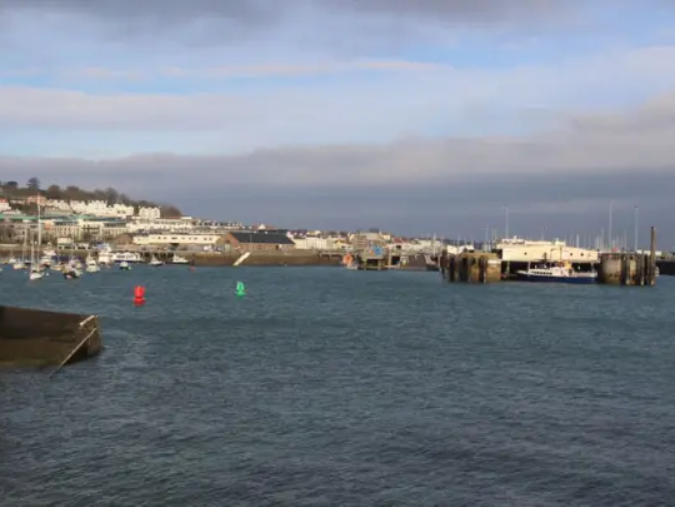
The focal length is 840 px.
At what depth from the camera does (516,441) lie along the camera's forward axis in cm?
1985

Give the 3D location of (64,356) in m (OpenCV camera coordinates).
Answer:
(-9.00, 3.38, 27.71)

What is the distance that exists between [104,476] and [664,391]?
1854cm

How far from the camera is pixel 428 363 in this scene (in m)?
32.2

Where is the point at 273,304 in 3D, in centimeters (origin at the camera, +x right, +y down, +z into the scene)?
(-489, 389, 6401)

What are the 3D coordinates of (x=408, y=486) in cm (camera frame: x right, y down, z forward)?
(136, 447, 1625)

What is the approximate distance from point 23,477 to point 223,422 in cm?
609

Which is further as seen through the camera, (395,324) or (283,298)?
(283,298)

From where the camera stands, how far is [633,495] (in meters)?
16.1

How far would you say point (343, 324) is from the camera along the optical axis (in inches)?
1889

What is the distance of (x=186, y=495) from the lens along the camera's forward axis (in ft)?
50.6

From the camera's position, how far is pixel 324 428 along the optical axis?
20.7 m

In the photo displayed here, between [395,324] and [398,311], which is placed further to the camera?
[398,311]

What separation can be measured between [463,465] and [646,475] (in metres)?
3.71

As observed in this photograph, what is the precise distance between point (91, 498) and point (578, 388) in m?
17.3

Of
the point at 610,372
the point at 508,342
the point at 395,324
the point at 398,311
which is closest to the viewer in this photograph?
the point at 610,372

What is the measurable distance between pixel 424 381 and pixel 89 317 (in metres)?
13.0

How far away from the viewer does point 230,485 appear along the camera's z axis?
1605 cm

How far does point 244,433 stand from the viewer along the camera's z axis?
20.0 meters

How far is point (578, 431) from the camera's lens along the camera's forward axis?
69.0 feet

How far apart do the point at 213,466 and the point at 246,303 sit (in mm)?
48050

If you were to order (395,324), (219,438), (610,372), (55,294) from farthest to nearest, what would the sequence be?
(55,294) > (395,324) > (610,372) > (219,438)

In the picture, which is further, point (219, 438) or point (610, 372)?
point (610, 372)
